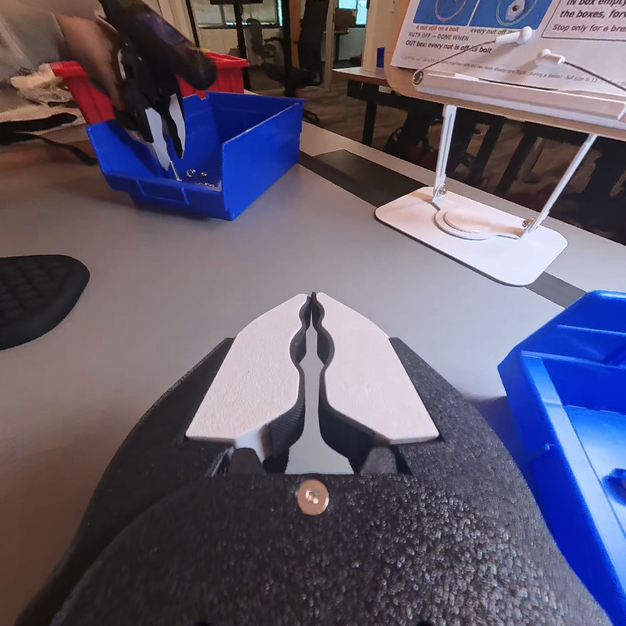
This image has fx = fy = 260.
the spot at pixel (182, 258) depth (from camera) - 0.33 m
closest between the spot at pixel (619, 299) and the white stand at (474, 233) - the spot at pixel (619, 299)
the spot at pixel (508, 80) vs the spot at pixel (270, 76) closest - the spot at pixel (508, 80)
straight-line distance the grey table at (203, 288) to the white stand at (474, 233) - 0.36 m
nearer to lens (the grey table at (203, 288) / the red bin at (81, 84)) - the grey table
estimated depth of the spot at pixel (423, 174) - 0.51 m
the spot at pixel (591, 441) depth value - 0.19 m
